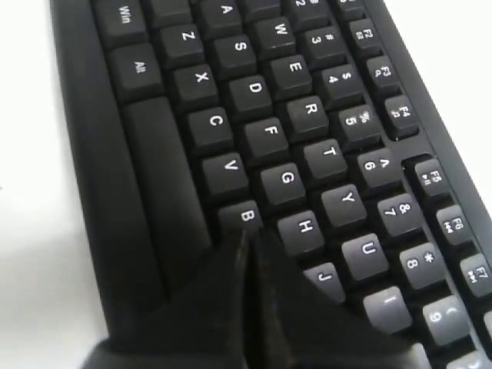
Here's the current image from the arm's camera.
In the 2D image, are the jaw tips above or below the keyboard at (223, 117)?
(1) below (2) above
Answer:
1
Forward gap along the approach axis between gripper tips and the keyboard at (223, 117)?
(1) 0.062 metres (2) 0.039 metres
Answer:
2
